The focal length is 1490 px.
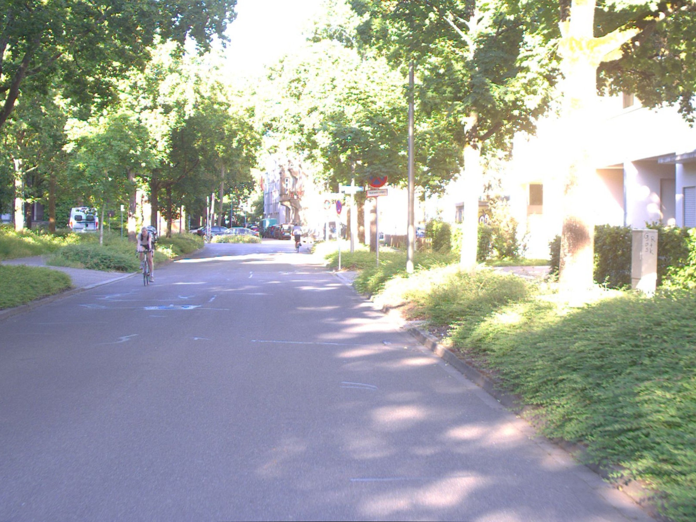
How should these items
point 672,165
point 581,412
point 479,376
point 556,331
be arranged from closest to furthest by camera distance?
point 581,412
point 556,331
point 479,376
point 672,165

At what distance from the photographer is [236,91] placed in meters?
74.5

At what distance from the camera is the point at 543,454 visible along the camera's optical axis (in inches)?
406

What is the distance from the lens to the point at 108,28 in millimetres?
35278

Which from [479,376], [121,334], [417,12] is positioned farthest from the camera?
[417,12]

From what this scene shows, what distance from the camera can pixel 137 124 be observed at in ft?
178

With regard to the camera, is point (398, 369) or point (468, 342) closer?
point (398, 369)

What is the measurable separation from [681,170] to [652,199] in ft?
4.39

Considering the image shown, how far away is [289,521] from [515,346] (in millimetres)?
7664

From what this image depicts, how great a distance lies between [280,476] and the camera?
9.05 metres

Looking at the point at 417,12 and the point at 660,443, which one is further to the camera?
the point at 417,12

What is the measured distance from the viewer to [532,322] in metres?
17.0

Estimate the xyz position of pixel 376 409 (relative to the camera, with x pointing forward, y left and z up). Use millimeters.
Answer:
(12638, -241, -1249)

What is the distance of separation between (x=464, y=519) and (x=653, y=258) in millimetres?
22480

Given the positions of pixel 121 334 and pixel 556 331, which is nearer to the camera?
pixel 556 331

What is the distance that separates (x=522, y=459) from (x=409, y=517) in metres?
2.43

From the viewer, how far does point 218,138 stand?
73895 millimetres

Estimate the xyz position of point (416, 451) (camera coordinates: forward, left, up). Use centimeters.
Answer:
(1032, -47, -131)

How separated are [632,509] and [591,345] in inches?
142

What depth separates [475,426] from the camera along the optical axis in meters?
11.6

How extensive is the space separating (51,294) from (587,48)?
50.5 ft

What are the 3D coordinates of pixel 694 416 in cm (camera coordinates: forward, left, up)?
(950, -220, -98)

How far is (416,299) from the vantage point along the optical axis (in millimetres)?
27989
